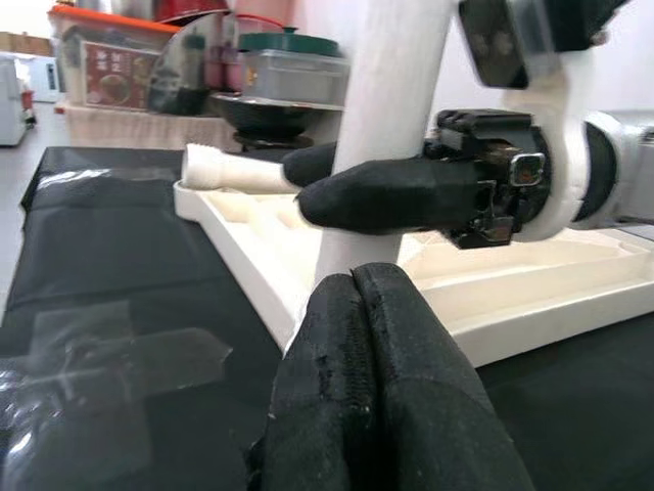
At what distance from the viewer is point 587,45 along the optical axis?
0.150 meters

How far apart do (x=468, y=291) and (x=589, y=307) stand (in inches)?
4.19

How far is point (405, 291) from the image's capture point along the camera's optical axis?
0.080m

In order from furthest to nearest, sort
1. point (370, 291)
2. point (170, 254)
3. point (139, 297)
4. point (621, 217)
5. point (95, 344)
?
1. point (170, 254)
2. point (139, 297)
3. point (95, 344)
4. point (621, 217)
5. point (370, 291)

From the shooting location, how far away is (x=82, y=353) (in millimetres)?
259

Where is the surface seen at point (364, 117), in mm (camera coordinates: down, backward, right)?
(-53, -164, 13)

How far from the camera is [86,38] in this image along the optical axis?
1.119 m

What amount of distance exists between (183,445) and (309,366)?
0.179 metres

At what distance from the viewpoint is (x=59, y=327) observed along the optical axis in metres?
0.278

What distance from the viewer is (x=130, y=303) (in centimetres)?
31.4

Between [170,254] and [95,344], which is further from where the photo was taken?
[170,254]

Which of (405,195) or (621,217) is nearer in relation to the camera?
(405,195)

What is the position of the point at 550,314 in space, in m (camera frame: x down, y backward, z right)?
(0.047, -0.302, 0.160)

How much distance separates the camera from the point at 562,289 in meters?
0.366

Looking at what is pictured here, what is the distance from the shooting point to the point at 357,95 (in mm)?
165

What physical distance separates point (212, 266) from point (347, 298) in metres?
0.322

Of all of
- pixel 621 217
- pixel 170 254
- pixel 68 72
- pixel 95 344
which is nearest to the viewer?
pixel 621 217

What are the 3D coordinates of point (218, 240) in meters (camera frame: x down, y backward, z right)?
(-0.008, -0.400, -0.109)

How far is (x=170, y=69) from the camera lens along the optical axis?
1262 mm

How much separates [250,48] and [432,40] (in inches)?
43.88

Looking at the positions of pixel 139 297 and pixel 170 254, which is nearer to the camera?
pixel 139 297

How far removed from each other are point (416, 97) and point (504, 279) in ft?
0.690

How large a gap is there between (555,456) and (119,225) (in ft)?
1.415
